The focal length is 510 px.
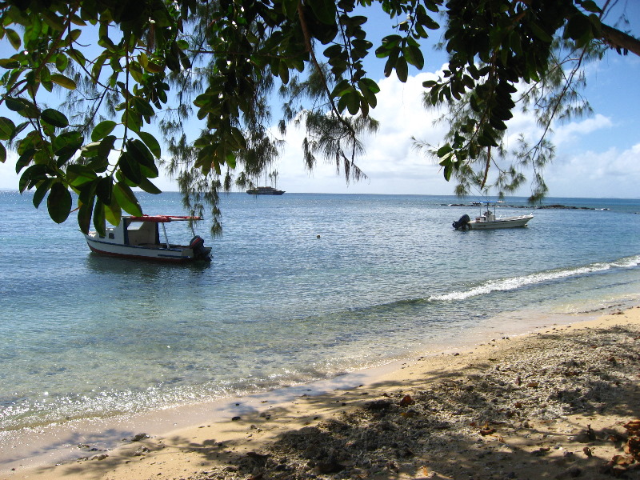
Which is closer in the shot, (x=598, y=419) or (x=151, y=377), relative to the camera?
(x=598, y=419)

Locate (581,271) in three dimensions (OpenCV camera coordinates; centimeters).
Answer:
(971, 118, 1883)

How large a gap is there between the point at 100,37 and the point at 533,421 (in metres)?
4.02

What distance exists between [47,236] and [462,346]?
3229 cm

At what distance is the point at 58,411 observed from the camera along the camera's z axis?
19.6 ft

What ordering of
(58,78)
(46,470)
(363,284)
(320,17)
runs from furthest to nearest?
1. (363,284)
2. (46,470)
3. (58,78)
4. (320,17)

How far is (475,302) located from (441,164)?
9.21m

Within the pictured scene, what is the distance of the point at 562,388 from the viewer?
4.63 metres

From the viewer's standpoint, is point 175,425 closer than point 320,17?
No

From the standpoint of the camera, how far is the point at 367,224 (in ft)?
168

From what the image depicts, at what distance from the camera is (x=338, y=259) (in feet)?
75.4

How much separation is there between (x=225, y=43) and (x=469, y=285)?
13020 millimetres

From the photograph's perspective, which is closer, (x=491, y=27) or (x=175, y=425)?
(x=491, y=27)

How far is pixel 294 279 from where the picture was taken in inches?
687

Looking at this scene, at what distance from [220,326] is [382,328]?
11.2 ft

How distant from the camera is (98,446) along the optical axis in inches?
192

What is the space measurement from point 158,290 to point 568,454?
47.6 ft

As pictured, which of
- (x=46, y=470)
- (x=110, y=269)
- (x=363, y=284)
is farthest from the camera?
(x=110, y=269)

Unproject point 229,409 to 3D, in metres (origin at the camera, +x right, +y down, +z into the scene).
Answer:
(-1.03, 1.92, 5.75)

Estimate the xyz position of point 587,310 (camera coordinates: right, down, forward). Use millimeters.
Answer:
(5946, 1573, 11250)

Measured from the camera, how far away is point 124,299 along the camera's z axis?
573 inches

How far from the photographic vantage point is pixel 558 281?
16516 mm

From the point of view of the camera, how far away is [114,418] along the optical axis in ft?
18.7
